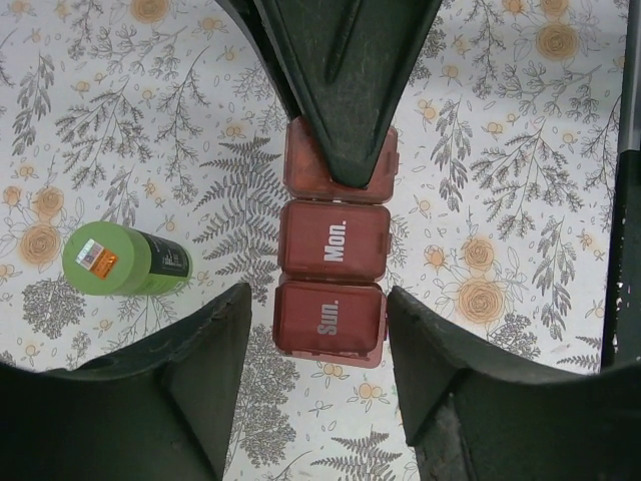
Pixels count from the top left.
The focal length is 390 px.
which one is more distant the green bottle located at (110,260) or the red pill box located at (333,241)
green bottle
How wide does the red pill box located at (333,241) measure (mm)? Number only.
28
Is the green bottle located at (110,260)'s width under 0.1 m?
yes
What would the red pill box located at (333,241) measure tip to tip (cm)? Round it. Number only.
4
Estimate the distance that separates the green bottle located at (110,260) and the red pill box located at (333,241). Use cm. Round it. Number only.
18
